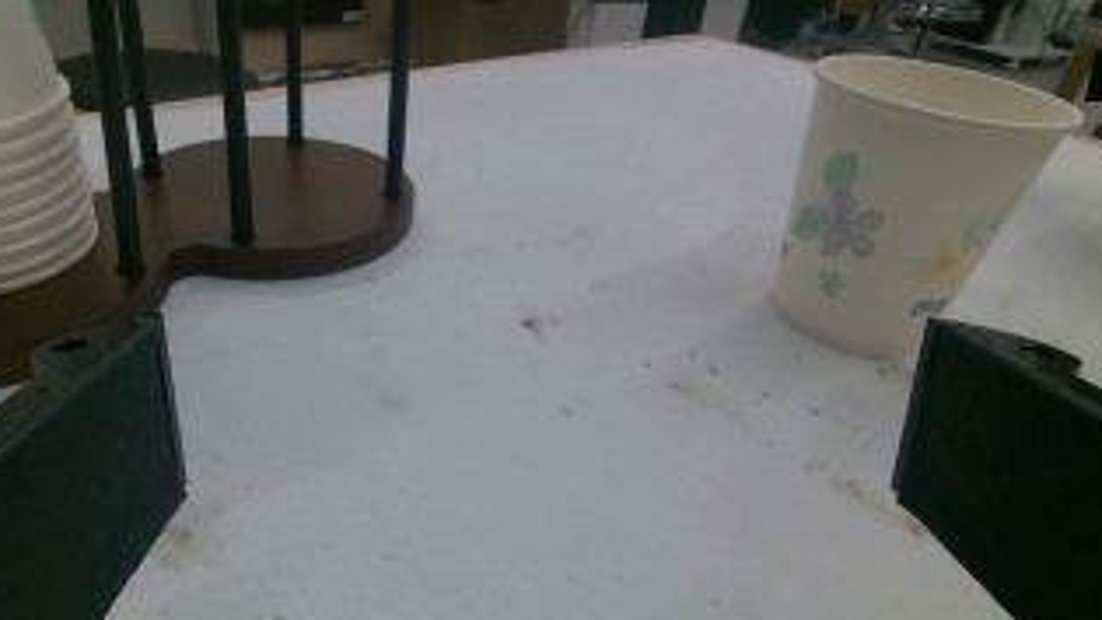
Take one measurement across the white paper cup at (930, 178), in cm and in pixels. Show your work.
Physical span ~ 9.7 cm
Edge pixels: (896, 353), (953, 68)
Span in pixels = sqrt((953 - 896)**2 + (353 - 68)**2) = 291 px
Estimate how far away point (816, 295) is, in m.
0.25
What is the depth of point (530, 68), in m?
0.52
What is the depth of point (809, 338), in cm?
25.5
